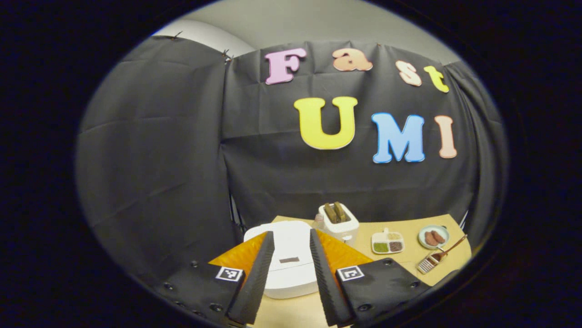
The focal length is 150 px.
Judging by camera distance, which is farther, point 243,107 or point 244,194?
point 244,194

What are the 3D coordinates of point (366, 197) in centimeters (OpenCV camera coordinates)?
(46.3, 21.5, 79.2)

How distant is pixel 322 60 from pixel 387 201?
1.123 m

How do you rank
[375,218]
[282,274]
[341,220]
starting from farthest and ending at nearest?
[375,218]
[341,220]
[282,274]

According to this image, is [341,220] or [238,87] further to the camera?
[238,87]

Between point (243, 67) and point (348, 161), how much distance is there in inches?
44.04

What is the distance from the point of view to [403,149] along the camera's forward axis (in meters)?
0.645

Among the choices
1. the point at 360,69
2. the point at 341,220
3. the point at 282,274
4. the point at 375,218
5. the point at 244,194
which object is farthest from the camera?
the point at 244,194

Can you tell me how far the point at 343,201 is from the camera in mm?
838

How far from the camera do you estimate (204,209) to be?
2.469ft

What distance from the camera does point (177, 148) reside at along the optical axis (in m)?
0.599

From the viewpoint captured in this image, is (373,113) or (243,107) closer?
(373,113)

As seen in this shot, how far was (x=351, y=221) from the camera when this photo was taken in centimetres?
51.8

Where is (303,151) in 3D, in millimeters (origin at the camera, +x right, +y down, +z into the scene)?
(69, -96, 826)

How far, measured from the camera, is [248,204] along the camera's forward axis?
1031 mm

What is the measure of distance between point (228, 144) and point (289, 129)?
44.2 centimetres

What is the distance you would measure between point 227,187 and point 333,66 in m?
1.188

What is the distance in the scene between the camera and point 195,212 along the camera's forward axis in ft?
2.237

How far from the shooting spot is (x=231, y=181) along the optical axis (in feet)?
3.273

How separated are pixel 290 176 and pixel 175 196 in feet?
2.256

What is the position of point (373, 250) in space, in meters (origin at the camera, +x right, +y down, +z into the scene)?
(0.365, 0.422, 0.458)

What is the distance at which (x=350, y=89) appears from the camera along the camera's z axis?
26.85 inches

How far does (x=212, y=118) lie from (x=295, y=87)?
0.599 metres
